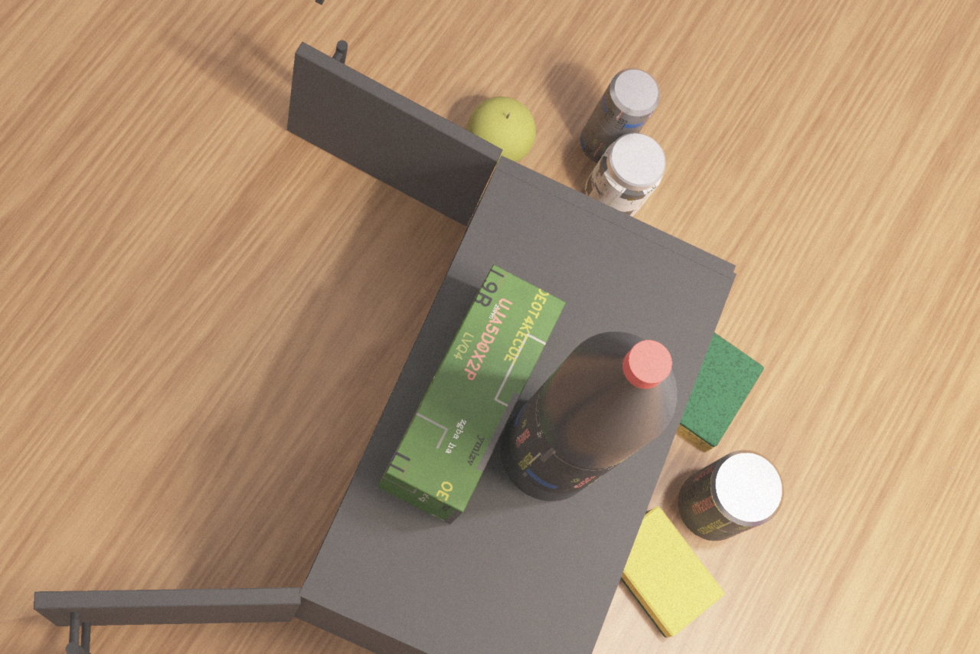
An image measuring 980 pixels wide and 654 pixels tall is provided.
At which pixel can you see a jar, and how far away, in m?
(627,173), 1.425 m

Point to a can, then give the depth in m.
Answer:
(731, 495), 1.338 m

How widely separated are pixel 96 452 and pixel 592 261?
20.03 inches

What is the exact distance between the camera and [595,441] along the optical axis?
1012 millimetres

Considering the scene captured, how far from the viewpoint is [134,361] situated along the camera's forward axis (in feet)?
4.54

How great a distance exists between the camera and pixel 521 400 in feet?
4.12

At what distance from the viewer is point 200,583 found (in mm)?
1334

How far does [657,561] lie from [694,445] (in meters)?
0.14

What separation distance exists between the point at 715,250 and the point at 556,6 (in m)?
0.33

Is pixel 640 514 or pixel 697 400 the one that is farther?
pixel 697 400

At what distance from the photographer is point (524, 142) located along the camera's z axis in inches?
57.64

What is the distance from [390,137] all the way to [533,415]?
0.39m

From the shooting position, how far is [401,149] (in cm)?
138.9

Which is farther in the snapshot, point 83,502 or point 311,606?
point 83,502

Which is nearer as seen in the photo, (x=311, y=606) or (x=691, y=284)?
(x=311, y=606)

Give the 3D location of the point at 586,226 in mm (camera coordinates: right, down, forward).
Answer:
(90, -94, 1314)

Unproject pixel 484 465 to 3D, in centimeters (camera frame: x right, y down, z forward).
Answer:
(-0.5, 11.5, 116.0)

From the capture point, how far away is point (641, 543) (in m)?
1.40

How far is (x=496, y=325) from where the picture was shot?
1.20 metres
